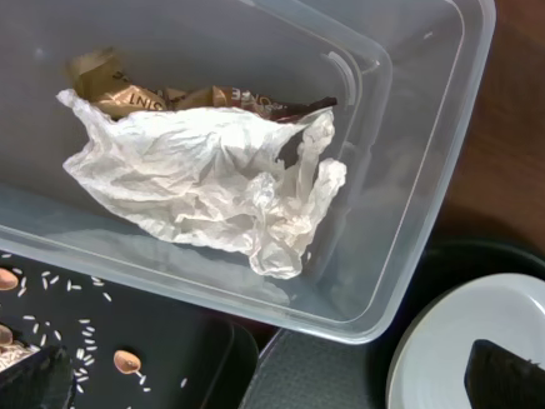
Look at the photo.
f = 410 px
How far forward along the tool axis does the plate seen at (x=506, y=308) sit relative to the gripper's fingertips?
About 198 millimetres, forward only.
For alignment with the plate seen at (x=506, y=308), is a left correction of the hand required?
no
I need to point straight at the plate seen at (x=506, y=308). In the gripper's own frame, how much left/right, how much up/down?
The gripper should go 193 millimetres to the right and 140 millimetres down.
